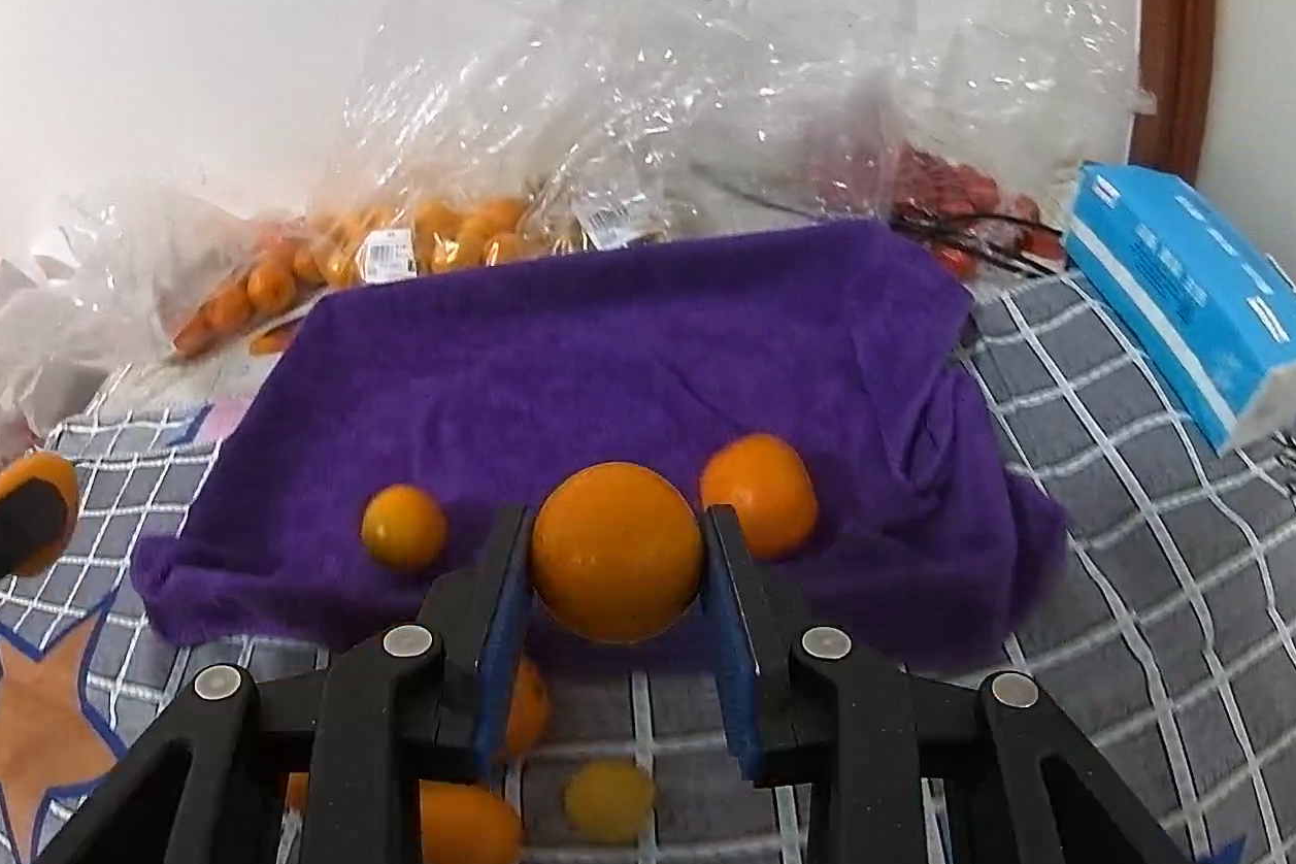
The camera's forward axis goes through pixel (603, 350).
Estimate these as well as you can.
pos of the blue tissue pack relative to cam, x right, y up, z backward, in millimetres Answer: 250, 62, -226
